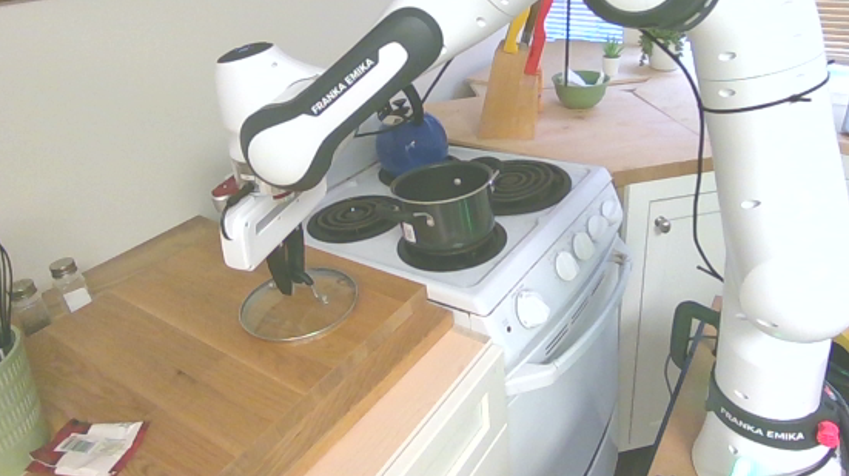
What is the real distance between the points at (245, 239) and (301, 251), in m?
0.143
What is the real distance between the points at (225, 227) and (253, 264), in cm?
6.4
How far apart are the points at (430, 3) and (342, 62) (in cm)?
10.2
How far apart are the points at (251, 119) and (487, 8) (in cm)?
26.8
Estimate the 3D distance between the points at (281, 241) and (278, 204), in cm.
5.6
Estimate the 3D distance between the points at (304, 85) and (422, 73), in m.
0.164
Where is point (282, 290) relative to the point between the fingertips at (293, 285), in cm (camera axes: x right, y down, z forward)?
-1.1, 0.3, -1.7
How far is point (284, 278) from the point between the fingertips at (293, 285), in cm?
4.1
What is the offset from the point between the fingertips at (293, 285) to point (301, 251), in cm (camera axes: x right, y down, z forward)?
1.4, -5.0, -1.1
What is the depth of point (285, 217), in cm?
82.4
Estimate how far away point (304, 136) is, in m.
0.630
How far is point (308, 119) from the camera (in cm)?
62.6
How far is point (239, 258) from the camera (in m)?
0.753
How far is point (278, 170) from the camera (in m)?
0.644
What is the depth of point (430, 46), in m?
0.592
